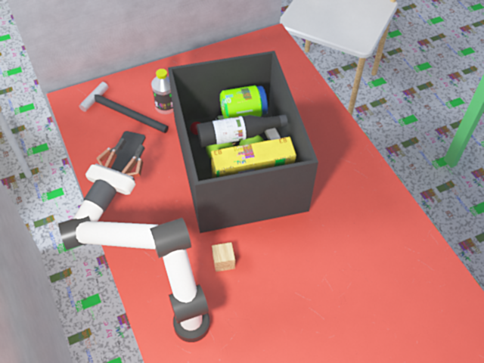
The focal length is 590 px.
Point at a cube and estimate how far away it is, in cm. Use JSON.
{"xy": [223, 257], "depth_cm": 145.0}
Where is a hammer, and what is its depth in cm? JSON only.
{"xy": [119, 108], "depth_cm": 176.7}
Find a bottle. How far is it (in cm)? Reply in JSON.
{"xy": [162, 92], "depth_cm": 171.2}
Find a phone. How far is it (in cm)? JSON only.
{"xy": [128, 150], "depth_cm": 169.5}
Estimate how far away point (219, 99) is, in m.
1.73
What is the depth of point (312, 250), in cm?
151.8
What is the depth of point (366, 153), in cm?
170.4
